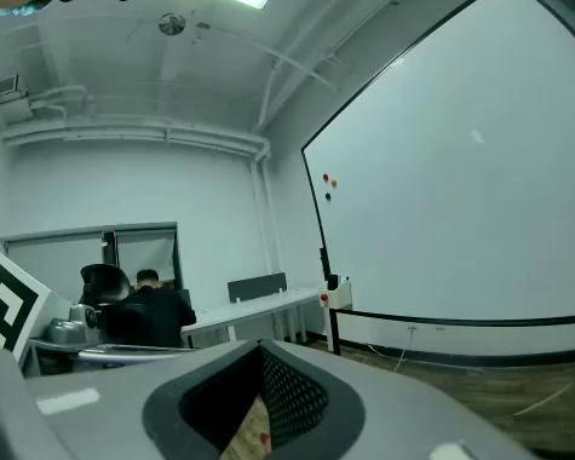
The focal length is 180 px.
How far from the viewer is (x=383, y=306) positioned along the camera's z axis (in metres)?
0.636

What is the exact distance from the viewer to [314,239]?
2.248 metres

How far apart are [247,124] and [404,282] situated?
2.897m

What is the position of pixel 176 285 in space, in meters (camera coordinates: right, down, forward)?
(-1.300, 0.627, 1.833)

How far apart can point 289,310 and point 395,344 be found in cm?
131.6

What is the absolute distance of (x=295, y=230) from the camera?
2496 mm

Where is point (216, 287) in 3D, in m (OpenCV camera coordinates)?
(-0.803, 0.645, 1.894)

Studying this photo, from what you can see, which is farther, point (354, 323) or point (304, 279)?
point (304, 279)

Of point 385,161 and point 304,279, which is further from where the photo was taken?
point 304,279

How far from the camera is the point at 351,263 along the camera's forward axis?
0.777 metres

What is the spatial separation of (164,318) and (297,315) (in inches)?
72.01

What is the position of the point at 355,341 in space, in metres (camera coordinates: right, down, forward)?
(0.809, 1.241, 1.820)

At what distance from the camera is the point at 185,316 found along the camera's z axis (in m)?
1.108

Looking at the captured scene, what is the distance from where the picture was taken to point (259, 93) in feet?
7.705

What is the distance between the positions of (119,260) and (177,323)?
4.209 feet

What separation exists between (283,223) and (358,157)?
79.24 inches

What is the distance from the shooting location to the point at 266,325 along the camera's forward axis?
6.956 ft

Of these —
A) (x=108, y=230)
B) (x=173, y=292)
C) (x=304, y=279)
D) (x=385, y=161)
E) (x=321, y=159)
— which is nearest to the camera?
(x=385, y=161)

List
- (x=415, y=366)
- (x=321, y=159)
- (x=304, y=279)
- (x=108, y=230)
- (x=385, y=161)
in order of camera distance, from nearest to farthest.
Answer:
(x=385, y=161) → (x=321, y=159) → (x=415, y=366) → (x=108, y=230) → (x=304, y=279)

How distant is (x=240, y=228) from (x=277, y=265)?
722 mm

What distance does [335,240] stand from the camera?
0.852 metres

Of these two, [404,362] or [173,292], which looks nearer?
[173,292]

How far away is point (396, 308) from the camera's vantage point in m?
0.588
